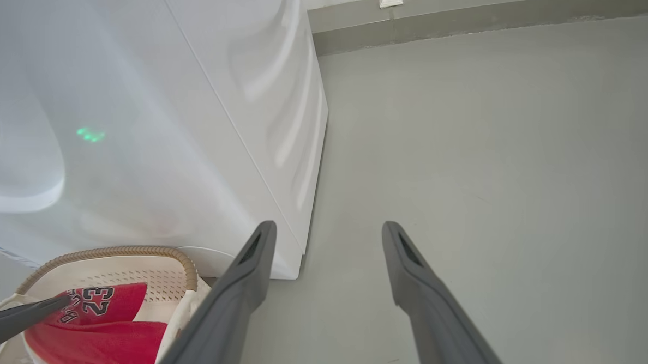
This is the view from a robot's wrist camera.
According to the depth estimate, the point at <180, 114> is 170 mm from the camera.
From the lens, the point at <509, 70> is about 607 mm away.
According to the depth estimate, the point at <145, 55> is 145 mm from the camera.
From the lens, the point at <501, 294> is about 328 mm away.
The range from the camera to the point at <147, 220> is 278 mm.
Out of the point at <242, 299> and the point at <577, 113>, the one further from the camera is the point at <577, 113>.
